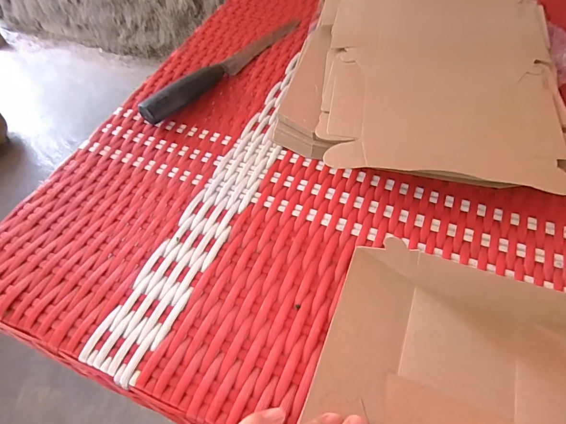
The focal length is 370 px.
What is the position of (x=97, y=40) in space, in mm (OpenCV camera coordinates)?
(-917, -848, 1825)

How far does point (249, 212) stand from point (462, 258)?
0.176 m

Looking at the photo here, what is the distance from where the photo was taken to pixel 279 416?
0.203 meters

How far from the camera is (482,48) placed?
38.6 centimetres

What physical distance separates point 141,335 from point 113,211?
120 mm

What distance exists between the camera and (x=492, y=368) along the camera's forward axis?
24.1cm

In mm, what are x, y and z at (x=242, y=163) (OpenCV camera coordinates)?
(-39, -46, 353)

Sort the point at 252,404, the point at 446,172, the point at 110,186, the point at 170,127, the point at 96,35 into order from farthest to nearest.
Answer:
the point at 96,35
the point at 170,127
the point at 110,186
the point at 446,172
the point at 252,404

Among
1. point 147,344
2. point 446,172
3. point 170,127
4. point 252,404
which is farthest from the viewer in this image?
point 170,127

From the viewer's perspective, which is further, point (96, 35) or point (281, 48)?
point (96, 35)

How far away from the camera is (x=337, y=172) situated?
1.125 ft

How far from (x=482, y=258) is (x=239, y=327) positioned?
0.193 metres

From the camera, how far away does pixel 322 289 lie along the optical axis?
276mm

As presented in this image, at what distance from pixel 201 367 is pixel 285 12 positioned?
0.469 metres

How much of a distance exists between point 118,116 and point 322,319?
30.3 centimetres

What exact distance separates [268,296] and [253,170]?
0.127 metres

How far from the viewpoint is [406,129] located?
33.0 centimetres

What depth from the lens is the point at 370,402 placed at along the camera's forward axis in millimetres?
231

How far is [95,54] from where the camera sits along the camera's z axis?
182.7 cm

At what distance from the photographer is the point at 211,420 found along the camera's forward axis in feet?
0.742

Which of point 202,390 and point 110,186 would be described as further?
point 110,186

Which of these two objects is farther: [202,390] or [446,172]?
[446,172]

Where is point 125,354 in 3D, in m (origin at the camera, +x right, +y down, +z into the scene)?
(-0.107, 0.097, 0.250)
